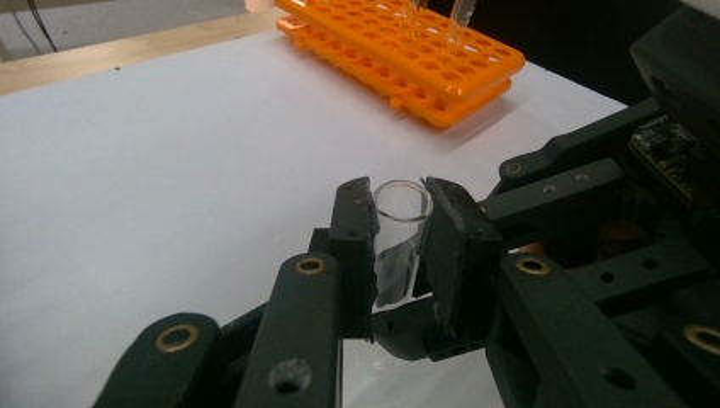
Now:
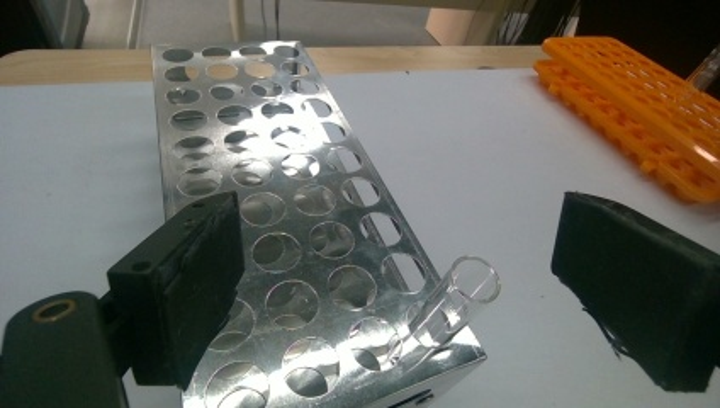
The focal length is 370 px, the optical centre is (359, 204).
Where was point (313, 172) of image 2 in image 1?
out of view
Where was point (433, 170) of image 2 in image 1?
[138, 185]
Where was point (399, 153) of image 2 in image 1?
[90, 177]
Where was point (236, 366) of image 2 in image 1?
out of view
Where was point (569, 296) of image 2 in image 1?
hidden
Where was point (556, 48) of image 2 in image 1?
[287, 0]
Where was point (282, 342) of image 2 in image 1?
out of view
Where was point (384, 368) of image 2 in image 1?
out of view
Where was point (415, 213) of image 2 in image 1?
[101, 252]
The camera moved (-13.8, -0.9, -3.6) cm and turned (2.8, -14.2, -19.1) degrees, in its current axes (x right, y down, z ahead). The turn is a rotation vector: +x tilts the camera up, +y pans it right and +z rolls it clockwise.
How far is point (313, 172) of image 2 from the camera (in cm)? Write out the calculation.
In image 1: out of view, so can't triangulate
Depth ≈ 18.3 cm
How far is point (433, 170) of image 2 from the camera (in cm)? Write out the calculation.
In image 1: (138, 185)
Lens distortion: small
Corrected for the turn = (138, 185) rotated by (-2.8, 14.2, 19.1) degrees = (261, 154)
Parallax in x = 261 − 433 = -172 px
Pixels from centre = 261 − 359 = -98 px
Depth = (focal length × move right − pixels from centre × move ahead) ÷ parallax = (370 × (-13.8) − (-98) × (-3.6)) ÷ (-172) = (-5106 − 352.8) ÷ (-172) = -5458.8 ÷ (-172) = 31.7 cm
